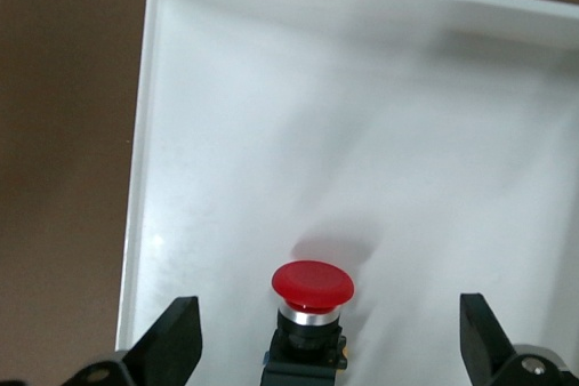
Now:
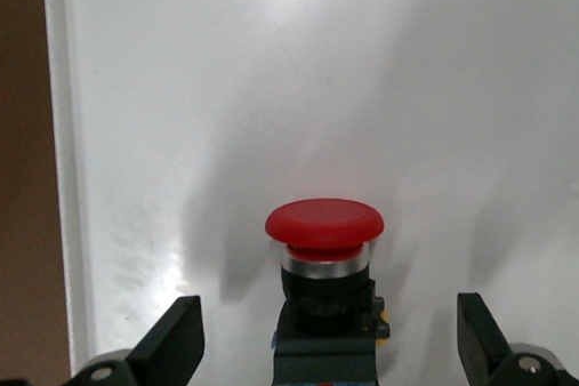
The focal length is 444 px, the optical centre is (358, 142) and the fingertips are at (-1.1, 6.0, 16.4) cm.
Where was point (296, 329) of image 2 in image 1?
[282, 354]
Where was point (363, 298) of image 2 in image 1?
[332, 339]
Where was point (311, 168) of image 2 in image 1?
[308, 238]
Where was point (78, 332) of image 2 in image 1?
[122, 329]
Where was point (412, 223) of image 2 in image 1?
[374, 286]
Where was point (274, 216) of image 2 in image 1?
[278, 275]
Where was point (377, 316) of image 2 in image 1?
[340, 352]
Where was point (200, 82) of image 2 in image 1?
[237, 166]
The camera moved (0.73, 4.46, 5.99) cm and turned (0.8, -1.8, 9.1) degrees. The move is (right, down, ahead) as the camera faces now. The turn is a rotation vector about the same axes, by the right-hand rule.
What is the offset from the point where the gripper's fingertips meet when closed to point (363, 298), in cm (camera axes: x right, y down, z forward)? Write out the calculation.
Same point in image 1: (332, 339)
Lens distortion: small
Corrected for the turn = (332, 339) rotated by (-0.8, 1.8, -9.1) degrees = (378, 347)
Disparity in y = 347 - 298 = 49 px
Pixels from centre = 347 - 142 = 205 px
Depth = (focal length * move down - pixels from centre * move ahead) / disparity = (444 * 4.46 - 205 * 5.99) / 49 = (1980.24 - 1227.95) / 49 = 752.29 / 49 = 15.4 cm
Right of the camera = (x - centre x) * depth / focal length = (363 - 358) * 15.4 / 444 = 0.2 cm
Down from the camera = (y - centre y) * depth / focal length = (298 - 142) * 15.4 / 444 = 5.4 cm
Offset = (right, down, depth) - fingertips = (0.2, 5.4, 15.4) - (-1.1, 6.0, 16.4) = (1.3, -0.6, -1.0) cm
If I closed now, would that point be between the fingertips? yes
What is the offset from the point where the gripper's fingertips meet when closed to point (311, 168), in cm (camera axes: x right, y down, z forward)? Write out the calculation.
Same point in image 1: (308, 238)
Lens distortion: small
Corrected for the turn = (308, 238) rotated by (-0.8, 1.8, -9.1) degrees = (338, 250)
Disparity in y = 250 - 168 = 82 px
Pixels from centre = 250 - 142 = 108 px
Depth = (focal length * move down - pixels from centre * move ahead) / disparity = (444 * 4.46 - 108 * 5.99) / 82 = (1980.24 - 646.92) / 82 = 1333.32 / 82 = 16.3 cm
Right of the camera = (x - centre x) * depth / focal length = (311 - 358) * 16.3 / 444 = -1.7 cm
Down from the camera = (y - centre y) * depth / focal length = (168 - 142) * 16.3 / 444 = 1.0 cm
Offset = (right, down, depth) - fingertips = (-1.7, 1.0, 16.3) - (-1.1, 6.0, 16.4) = (-0.6, -5.0, -0.1) cm
If I closed now, would that point be between the fingertips? no
